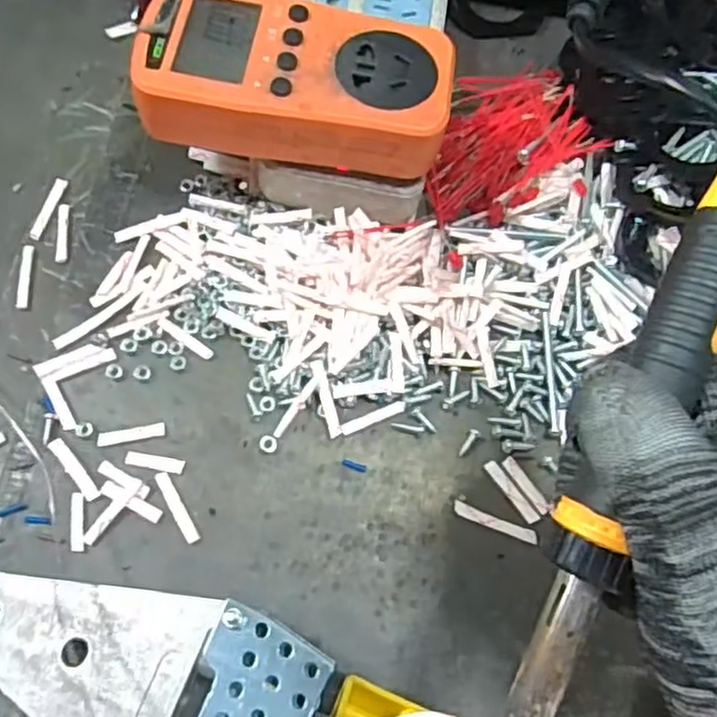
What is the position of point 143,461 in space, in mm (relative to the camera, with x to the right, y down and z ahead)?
(-89, 43, 281)

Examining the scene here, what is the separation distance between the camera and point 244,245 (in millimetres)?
313

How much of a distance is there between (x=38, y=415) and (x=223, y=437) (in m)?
0.078

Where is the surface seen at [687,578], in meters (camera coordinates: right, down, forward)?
(0.074, 0.050, 0.156)

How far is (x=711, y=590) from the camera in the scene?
0.154m

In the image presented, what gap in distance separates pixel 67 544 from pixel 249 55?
0.685 ft

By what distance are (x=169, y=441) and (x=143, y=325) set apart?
0.181 ft

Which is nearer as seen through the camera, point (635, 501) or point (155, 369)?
point (635, 501)

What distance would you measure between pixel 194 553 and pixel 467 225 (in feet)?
0.640

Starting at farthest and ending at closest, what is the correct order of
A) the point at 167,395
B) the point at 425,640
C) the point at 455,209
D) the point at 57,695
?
the point at 455,209
the point at 167,395
the point at 425,640
the point at 57,695

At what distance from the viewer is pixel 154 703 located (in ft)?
0.761

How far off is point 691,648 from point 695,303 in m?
0.084

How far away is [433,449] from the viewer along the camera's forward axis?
29.4 cm

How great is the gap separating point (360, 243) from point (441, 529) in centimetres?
13.0

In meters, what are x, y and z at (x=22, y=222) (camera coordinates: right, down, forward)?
(-0.161, -0.065, 0.323)

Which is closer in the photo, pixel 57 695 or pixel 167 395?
pixel 57 695

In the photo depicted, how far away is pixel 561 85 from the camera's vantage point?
14.24 inches

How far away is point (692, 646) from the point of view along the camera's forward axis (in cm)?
15.9

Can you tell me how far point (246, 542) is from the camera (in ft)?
0.898

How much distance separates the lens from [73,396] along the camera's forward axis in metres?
0.291

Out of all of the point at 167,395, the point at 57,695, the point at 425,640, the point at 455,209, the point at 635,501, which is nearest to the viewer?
the point at 635,501

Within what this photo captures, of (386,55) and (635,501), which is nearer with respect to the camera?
(635,501)

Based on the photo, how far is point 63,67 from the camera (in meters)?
0.359
